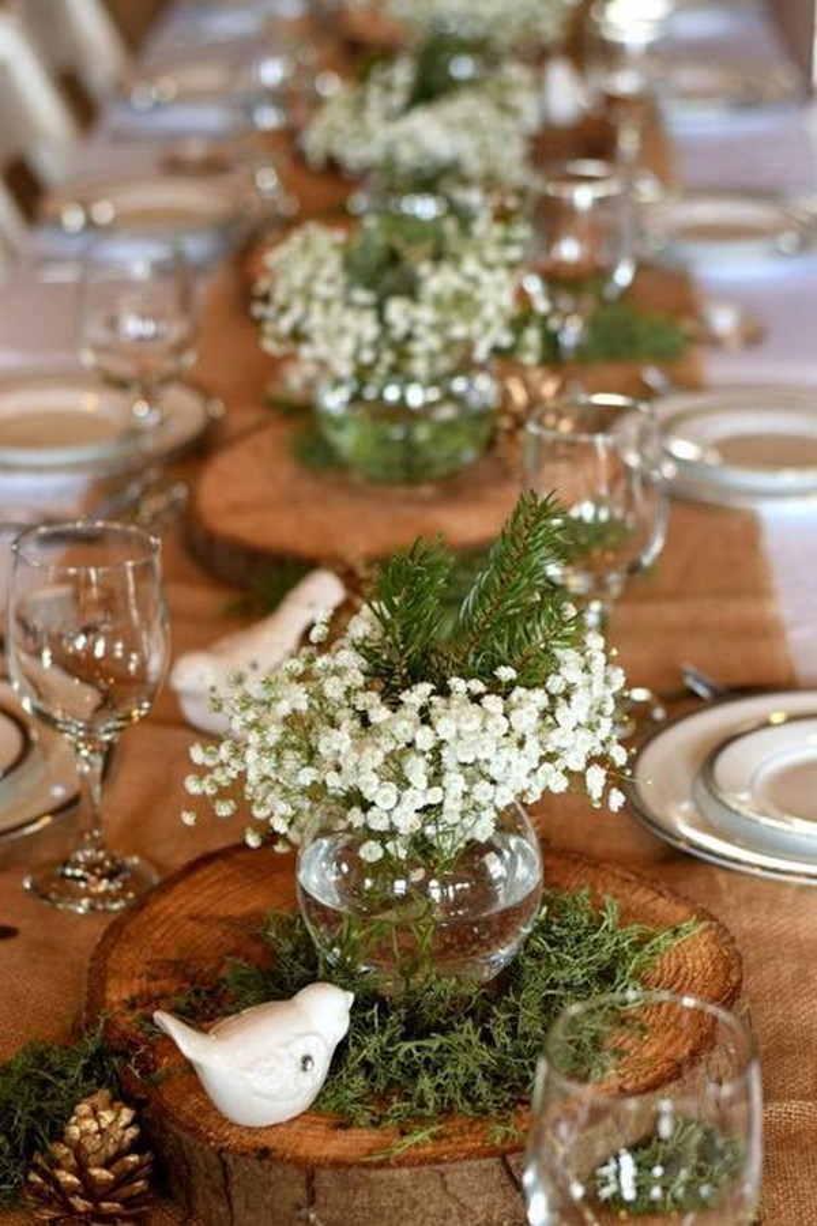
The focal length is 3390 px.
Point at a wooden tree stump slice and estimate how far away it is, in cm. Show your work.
Location: (331, 509)
Opposite edges: (192, 509), (511, 506)
Size in pixels = √((511 − 192)² + (509 − 506)²) = 319 px
True size ≈ 20.9 cm
Depth = focal length × true size ÷ size in pixels = 3390 × 20.9 ÷ 319 = 222.1 cm
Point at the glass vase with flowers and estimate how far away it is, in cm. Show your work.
Location: (424, 755)
Opposite edges: (326, 959), (550, 502)
Size in pixels = √((550 − 326)² + (959 − 502)²) = 509 px
True size ≈ 23.1 cm
Depth = focal length × true size ÷ size in pixels = 3390 × 23.1 ÷ 509 = 153.8 cm
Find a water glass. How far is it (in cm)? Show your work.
Location: (599, 490)
Opposite edges: (586, 395), (605, 626)
Size in pixels = √((605 − 586)² + (626 − 395)²) = 232 px
True size ≈ 13.4 cm
Depth = focal length × true size ÷ size in pixels = 3390 × 13.4 ÷ 232 = 195.8 cm
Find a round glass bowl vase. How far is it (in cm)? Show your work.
Location: (420, 904)
Opposite edges: (300, 904), (539, 904)
Size in pixels = 539 − 300 = 239 px
True size ≈ 11.0 cm
Depth = focal length × true size ÷ size in pixels = 3390 × 11.0 ÷ 239 = 156.0 cm
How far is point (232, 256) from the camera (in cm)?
294.9
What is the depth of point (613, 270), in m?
2.550
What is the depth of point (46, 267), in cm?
288.6
